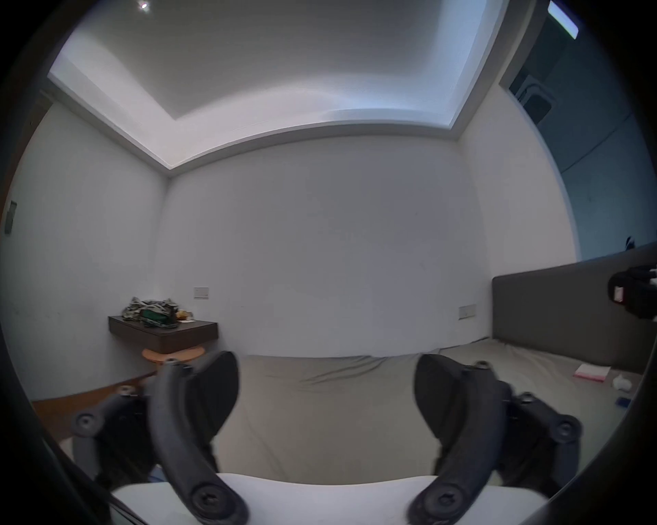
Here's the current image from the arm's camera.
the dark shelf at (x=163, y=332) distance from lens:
86 centimeters
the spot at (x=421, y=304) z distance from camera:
129 centimeters
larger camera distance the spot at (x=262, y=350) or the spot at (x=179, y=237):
The spot at (x=179, y=237)
